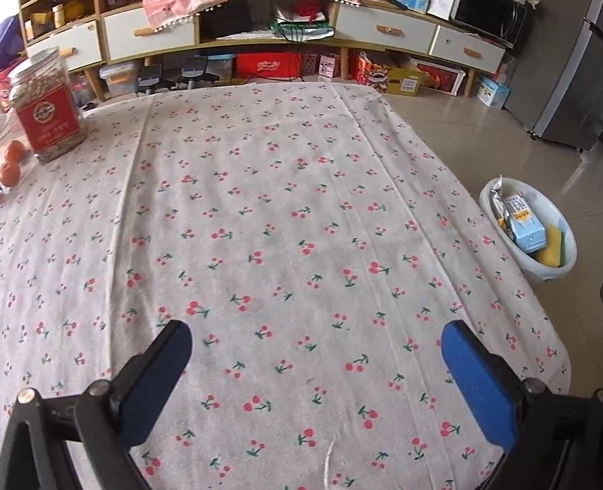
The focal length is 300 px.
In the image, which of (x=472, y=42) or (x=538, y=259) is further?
(x=472, y=42)

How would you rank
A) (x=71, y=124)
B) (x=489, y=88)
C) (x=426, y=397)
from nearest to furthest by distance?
(x=426, y=397) < (x=71, y=124) < (x=489, y=88)

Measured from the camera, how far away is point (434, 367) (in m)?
0.20

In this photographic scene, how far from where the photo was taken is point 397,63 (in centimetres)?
126.3

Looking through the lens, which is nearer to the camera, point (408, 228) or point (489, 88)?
point (408, 228)

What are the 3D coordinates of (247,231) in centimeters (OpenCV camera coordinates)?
(-4.9, -1.2, 26.9)

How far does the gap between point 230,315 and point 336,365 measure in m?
0.09

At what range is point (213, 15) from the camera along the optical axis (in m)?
0.87

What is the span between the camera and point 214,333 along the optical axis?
0.693 ft

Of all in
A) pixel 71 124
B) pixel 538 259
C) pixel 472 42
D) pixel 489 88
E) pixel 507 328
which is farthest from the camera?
pixel 489 88

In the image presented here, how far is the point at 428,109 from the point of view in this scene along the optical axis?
114.6 cm

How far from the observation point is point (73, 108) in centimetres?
28.6

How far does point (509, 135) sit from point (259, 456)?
1622 mm

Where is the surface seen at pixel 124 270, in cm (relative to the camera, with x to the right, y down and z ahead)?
(-15.5, 2.3, 22.7)

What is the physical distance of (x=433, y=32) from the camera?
99.5 centimetres

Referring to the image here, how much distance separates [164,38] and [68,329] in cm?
111.8

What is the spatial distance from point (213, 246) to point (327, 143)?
0.20 meters

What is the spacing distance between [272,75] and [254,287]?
46.64 inches

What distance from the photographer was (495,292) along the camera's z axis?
0.25 meters

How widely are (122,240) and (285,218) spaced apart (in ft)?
0.52

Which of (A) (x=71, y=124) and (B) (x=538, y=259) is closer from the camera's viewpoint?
(A) (x=71, y=124)

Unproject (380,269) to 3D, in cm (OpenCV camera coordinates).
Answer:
(7.0, 2.2, 25.7)

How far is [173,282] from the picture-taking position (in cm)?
23.2
